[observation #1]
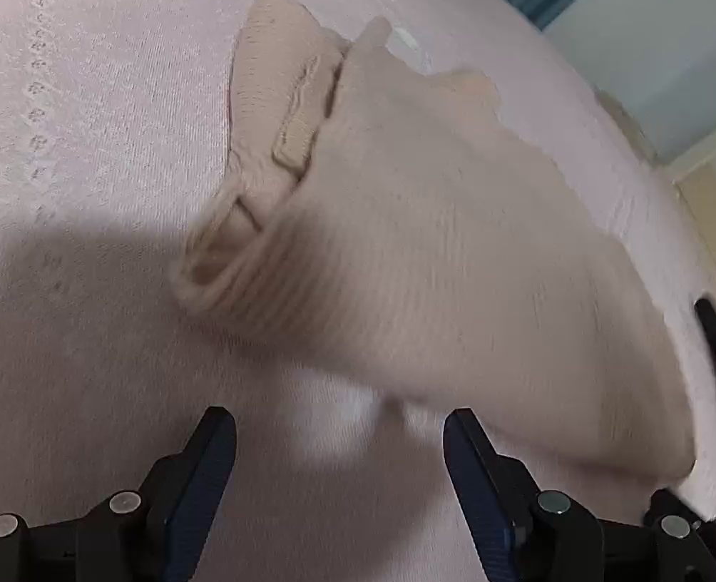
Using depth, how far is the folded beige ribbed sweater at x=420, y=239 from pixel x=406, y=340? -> 4.5 centimeters
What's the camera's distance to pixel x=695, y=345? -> 55.7 centimeters
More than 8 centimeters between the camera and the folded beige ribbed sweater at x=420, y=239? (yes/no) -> Yes
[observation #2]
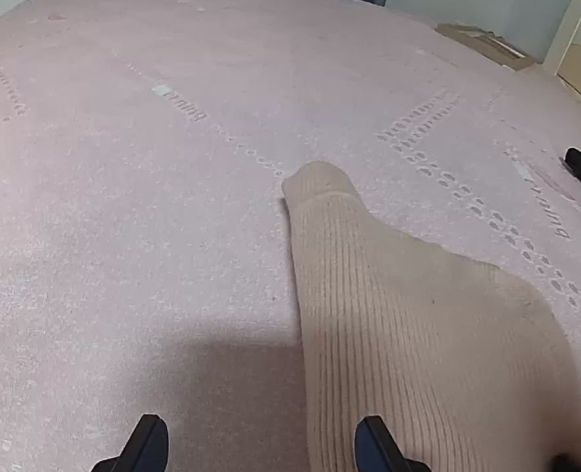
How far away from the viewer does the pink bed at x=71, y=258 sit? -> 28.2 centimeters
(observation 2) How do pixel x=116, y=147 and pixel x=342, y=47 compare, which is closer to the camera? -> Pixel x=116, y=147
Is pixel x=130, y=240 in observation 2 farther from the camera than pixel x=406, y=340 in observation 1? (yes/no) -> Yes
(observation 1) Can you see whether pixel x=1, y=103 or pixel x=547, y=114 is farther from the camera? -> Pixel x=547, y=114
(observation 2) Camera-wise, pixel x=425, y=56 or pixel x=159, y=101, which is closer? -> Pixel x=159, y=101
